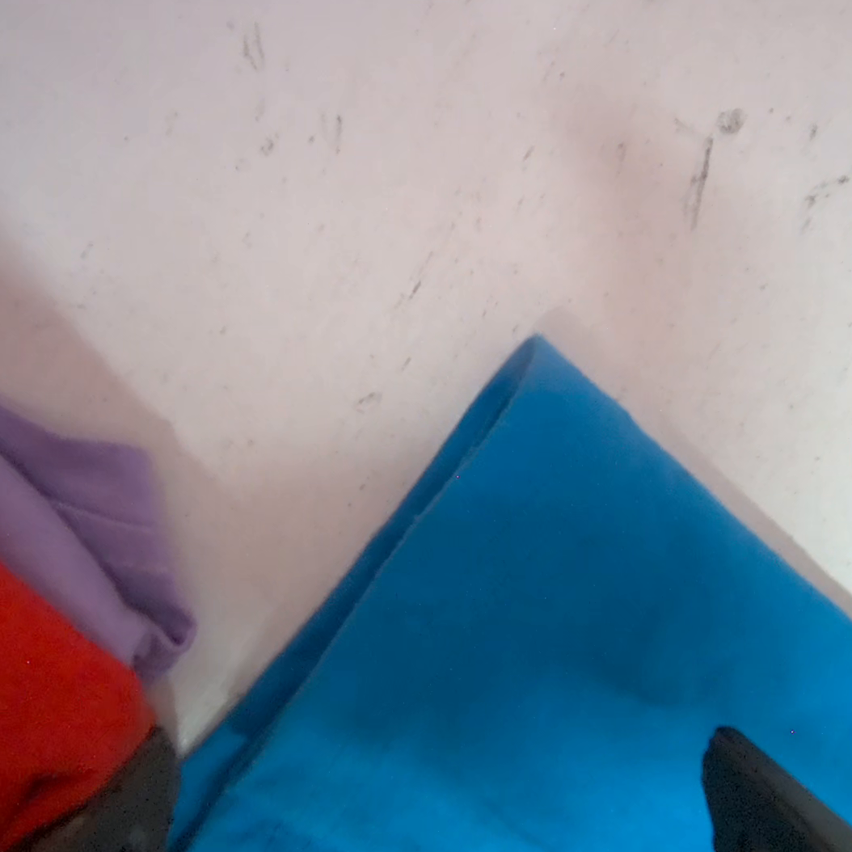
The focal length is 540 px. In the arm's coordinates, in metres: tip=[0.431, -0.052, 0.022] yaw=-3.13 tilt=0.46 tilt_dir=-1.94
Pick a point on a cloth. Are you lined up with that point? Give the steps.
Cloth: at (446, 784)
Going straight down, the gripper lands at: (422, 737)
Error right in the image ~ 0.005 m
Error up in the image ~ -0.009 m
Image right, in the arm's axes = (cos(yaw), sin(yaw)) = (cos(-3.13), sin(-3.13)) = (-1.000, -0.012)
Image up, in the arm's axes = (-sin(yaw), cos(yaw)) = (0.012, -1.000)
Move = error right * image right + error up * image up = 0.005 * (-1.000, -0.012) + (-0.009) * (0.012, -1.000) = (-0.005, 0.009) m
Goal = tip + move = (0.431, -0.052) + (-0.005, 0.009) = (0.426, -0.043) m
Length of the move = sqrt((-0.005)**2 + 0.009**2) = 0.010 m
Lined up (within 0.02 m)? 0.010 < 0.02, so yes
